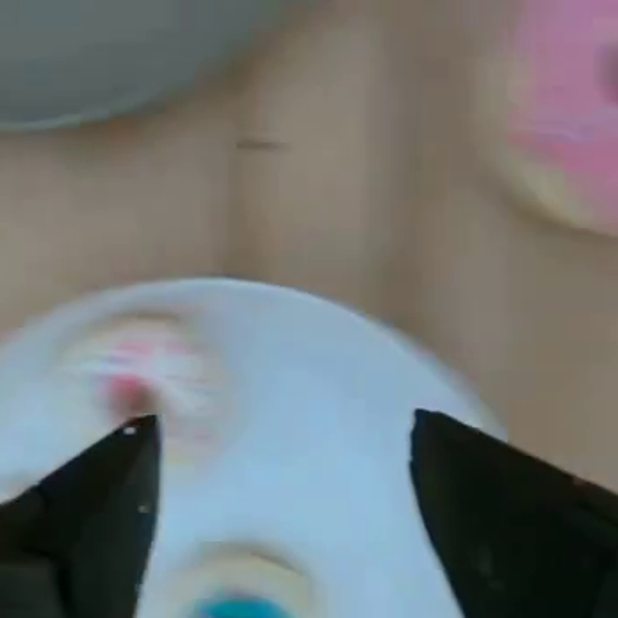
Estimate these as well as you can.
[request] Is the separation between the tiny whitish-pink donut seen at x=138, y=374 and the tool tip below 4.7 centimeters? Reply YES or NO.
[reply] NO.
